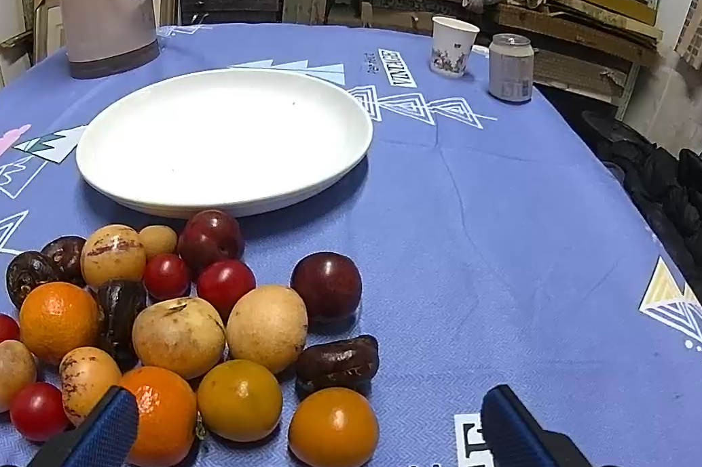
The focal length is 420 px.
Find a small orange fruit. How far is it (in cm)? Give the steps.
Location: (333, 430)
Edge pixels: (288, 430), (379, 430)
Size in the image = 379 - 288 = 91 px
Actual size ~ 3.8 cm
Distance from the camera = focal length * actual size / size in the image = 420 * 3.8 / 91 = 17.5 cm
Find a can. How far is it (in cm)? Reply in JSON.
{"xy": [512, 69], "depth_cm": 46.9}
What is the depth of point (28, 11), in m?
1.188
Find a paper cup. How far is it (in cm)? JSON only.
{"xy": [452, 47], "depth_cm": 52.4}
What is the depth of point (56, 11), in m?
1.188
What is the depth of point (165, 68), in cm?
54.7
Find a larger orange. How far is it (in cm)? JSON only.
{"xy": [160, 416], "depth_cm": 15.4}
